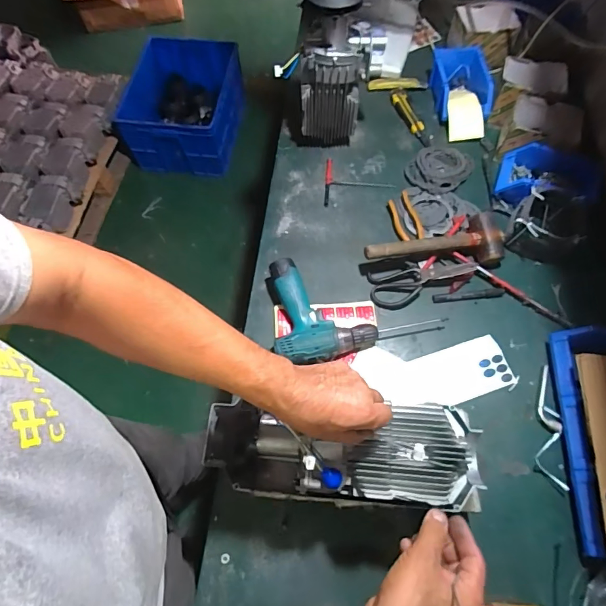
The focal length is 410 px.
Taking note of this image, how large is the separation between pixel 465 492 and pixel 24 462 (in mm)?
518

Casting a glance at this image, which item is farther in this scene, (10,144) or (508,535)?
(10,144)

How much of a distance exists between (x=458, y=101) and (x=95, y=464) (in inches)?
41.11

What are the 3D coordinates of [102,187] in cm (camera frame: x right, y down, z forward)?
(-85.7, -49.3, 173.5)

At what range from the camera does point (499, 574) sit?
60.0 cm

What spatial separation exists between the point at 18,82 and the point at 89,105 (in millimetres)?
430

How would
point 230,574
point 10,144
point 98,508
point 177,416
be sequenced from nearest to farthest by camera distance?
1. point 98,508
2. point 230,574
3. point 177,416
4. point 10,144

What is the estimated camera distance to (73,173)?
5.235 feet

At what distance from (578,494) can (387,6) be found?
49.39 inches

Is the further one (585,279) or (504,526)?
(585,279)

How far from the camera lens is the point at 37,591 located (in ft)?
0.62

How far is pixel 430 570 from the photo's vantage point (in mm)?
365

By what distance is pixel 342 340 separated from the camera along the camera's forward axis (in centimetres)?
71.2

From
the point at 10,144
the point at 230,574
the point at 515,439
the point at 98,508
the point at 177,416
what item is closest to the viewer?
the point at 98,508

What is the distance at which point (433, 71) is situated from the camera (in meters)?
1.02

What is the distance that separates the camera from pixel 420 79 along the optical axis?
1.03 meters

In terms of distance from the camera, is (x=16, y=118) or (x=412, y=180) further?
(x=16, y=118)

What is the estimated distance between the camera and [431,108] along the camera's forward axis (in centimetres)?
101.3

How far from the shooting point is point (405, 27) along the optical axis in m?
1.06

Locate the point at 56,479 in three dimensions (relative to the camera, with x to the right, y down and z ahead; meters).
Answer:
(-0.151, 0.109, 0.249)

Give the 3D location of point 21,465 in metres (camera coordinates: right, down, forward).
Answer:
(-0.154, 0.089, 0.222)

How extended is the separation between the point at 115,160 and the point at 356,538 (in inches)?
71.74

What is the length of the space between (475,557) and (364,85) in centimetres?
100.7
